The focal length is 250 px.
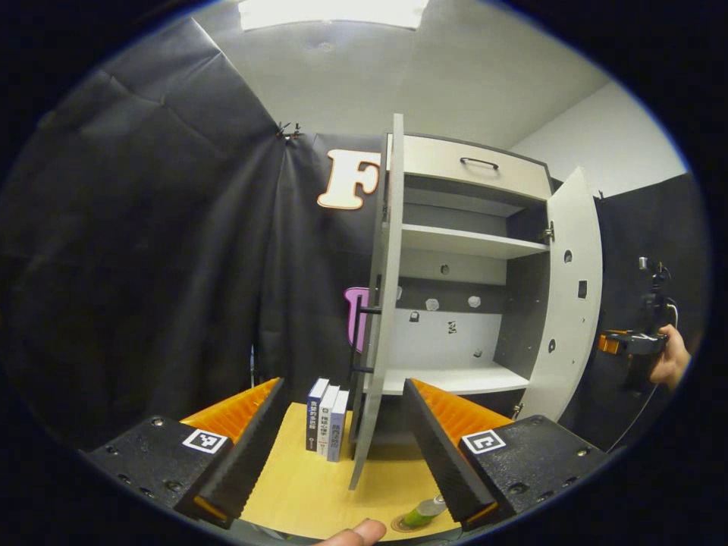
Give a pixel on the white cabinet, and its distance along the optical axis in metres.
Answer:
(470, 243), 0.618 metres

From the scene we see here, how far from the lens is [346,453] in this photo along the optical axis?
538 mm

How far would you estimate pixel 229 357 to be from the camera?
632mm

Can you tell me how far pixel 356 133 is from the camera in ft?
3.524

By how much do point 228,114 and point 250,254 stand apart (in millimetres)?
535

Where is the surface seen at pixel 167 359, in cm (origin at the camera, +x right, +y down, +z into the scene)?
(-45.7, 23.3, 39.6)

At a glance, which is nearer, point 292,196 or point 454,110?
point 292,196

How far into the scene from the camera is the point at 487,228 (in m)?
0.802

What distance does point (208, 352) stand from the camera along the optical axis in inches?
21.05

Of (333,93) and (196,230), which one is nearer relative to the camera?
(196,230)

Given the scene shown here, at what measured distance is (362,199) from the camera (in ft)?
2.973

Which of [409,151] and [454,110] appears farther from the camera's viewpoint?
[454,110]

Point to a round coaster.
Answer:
(396, 525)

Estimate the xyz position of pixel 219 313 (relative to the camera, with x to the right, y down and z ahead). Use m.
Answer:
(-0.414, 0.133, 0.600)

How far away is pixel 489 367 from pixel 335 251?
2.418 feet

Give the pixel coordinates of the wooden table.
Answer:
(302, 484)

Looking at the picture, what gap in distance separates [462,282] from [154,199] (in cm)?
91.9

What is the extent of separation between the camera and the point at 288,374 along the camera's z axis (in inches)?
33.46

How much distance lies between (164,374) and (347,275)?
27.92 inches

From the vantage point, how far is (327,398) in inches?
22.26
